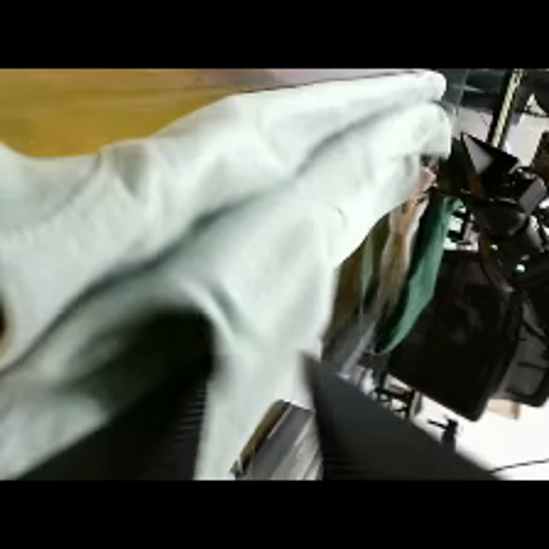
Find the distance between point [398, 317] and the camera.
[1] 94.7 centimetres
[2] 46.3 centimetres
1
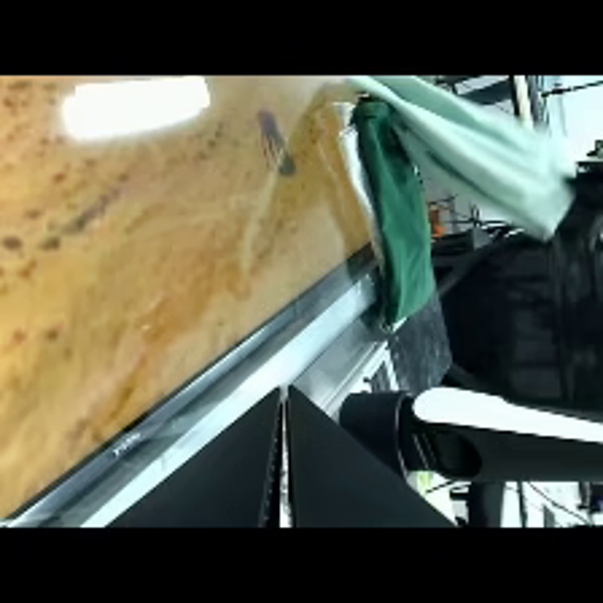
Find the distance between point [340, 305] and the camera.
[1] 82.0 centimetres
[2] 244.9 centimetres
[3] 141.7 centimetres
1
